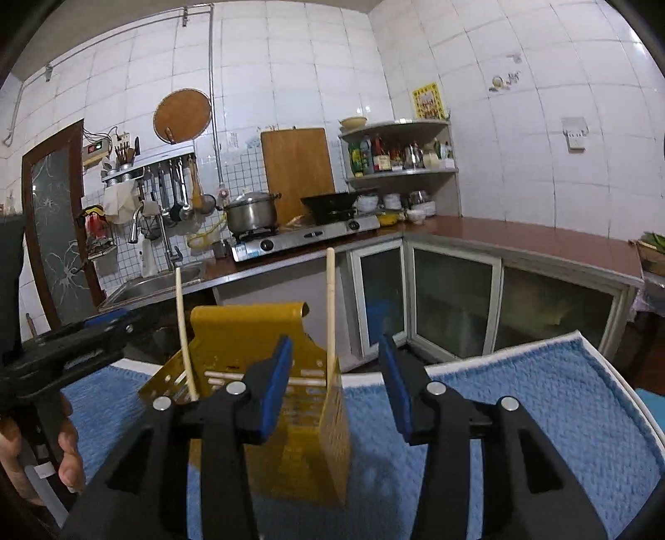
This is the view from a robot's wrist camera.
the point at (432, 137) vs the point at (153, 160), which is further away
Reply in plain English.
The point at (432, 137).
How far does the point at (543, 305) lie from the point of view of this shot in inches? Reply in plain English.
Estimated at 27.0 inches.
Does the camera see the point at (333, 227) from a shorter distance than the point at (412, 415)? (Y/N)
N
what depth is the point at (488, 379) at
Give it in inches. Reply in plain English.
Looks like 10.5 inches.
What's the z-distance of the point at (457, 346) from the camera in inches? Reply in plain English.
About 43.6 inches.
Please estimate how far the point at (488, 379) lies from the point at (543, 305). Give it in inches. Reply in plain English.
Straight line: 27.4 inches.
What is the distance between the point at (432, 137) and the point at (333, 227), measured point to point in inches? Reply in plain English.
Straight line: 39.5 inches.
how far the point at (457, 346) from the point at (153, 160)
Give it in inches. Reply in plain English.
Close to 72.8 inches.
